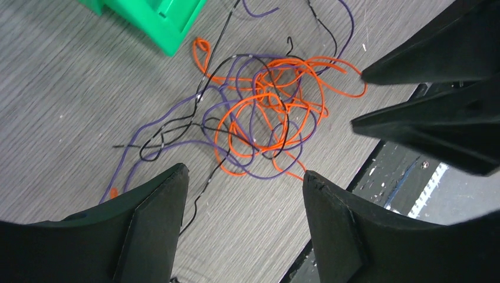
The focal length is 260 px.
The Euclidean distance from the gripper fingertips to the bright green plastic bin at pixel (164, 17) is 100 millimetres.
